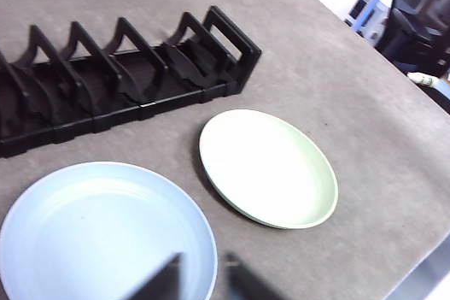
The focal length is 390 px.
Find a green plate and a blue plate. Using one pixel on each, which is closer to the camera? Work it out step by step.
Green plate: at (271, 165), depth ≈ 54.4 cm
Blue plate: at (94, 238), depth ≈ 38.7 cm
Comparison: 38.7 < 54.4
Closer to the camera: blue plate
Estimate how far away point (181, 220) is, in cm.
42.4
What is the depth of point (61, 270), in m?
0.356
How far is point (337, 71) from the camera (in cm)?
78.5
